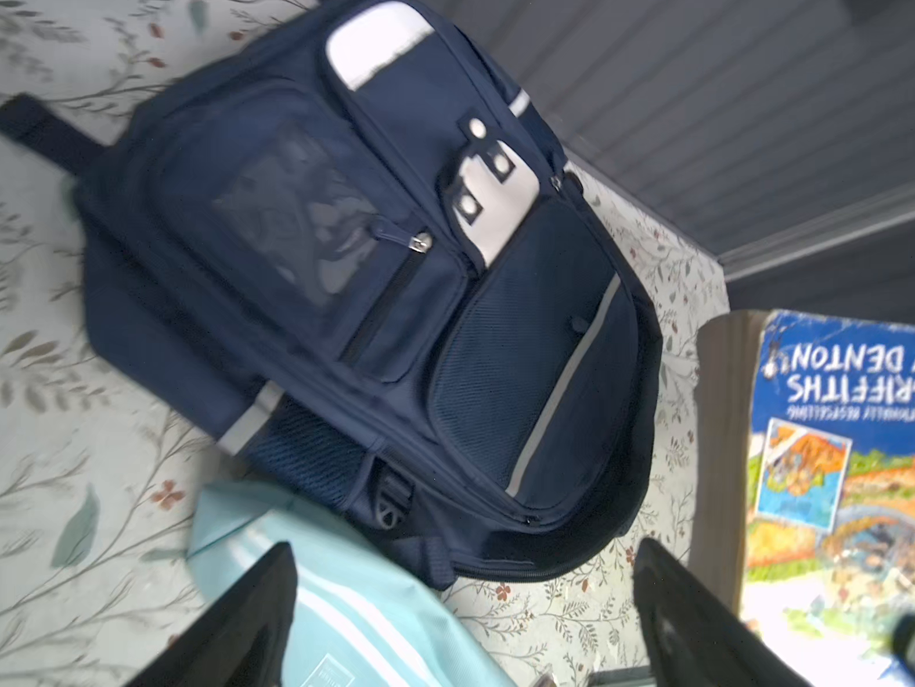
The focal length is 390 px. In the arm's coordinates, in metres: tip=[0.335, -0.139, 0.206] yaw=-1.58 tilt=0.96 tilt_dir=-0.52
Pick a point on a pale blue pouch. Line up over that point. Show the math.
Pale blue pouch: pixel (375, 630)
Spot straight below the gripper: (308, 524)
Gap right in the picture ≈ 0.044 m
Gap up in the picture ≈ -0.053 m
Picture right, in the arm's axes = (cos(yaw), sin(yaw)) = (cos(-1.58), sin(-1.58)) = (-0.009, -1.000)
Picture up, in the arm's axes = (-sin(yaw), cos(yaw)) = (1.000, -0.009)
Move = gap right × picture right + gap up × picture up = 0.044 × (-0.009, -1.000) + (-0.053) × (1.000, -0.009) = (-0.053, -0.044) m
Goal = tip + move = (0.335, -0.139) + (-0.053, -0.044) = (0.282, -0.183) m
Distance to move = √((-0.053)² + (-0.044)²) = 0.069 m
Already lined up (within 0.02 m)? 0.069 ≥ 0.02, so no
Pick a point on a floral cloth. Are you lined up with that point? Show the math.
Floral cloth: pixel (57, 472)
Spot straight below the gripper: (308, 524)
Gap right in the picture ≈ -0.106 m
Gap up in the picture ≈ 0.024 m
Picture right, in the arm's axes = (cos(yaw), sin(yaw)) = (cos(-1.58), sin(-1.58)) = (-0.009, -1.000)
Picture up, in the arm's axes = (-sin(yaw), cos(yaw)) = (1.000, -0.009)
Move = gap right × picture right + gap up × picture up = -0.106 × (-0.009, -1.000) + 0.024 × (1.000, -0.009) = (0.025, 0.106) m
Goal = tip + move = (0.335, -0.139) + (0.025, 0.106) = (0.360, -0.033) m
Distance to move = √(0.025² + 0.106²) = 0.109 m
Lined up (within 0.02 m)? 0.109 ≥ 0.02, so no
